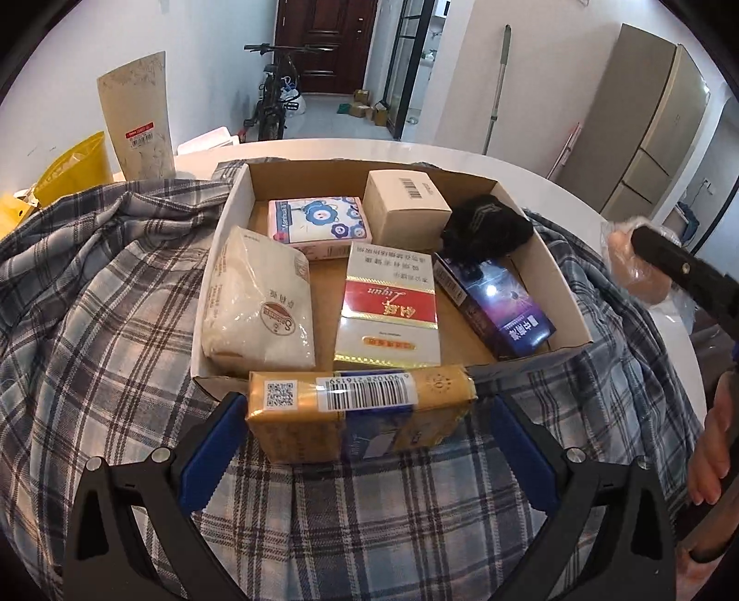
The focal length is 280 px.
distance from the spot at pixel (x=463, y=413) to the spot at pixel (x=358, y=285)? (Unit: cm) Answer in a sentence. Between the spot at pixel (x=463, y=413) and the spot at pixel (x=358, y=285), the distance is 9.0 cm.
Can you see the cardboard box? (Y/N) Y
What depth does the camera see the glossy purple carton at? (Unit: cm) Answer in a sentence. Looking through the camera, the glossy purple carton is about 17.8 cm away.
The spot at pixel (x=482, y=128) or the limp white pouch, which one's closer? Answer in a sentence. Looking at the limp white pouch and the spot at pixel (x=482, y=128), the camera sits closer to the limp white pouch.
Compare the depth of the yellow foil-wrapped pack and the spot at pixel (x=457, y=287). Which is farther? Answer in a sentence. Of the yellow foil-wrapped pack and the spot at pixel (x=457, y=287), the one sitting further away is the spot at pixel (x=457, y=287).
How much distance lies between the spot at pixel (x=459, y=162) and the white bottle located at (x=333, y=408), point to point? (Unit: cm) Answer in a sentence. I can't see the white bottle here.
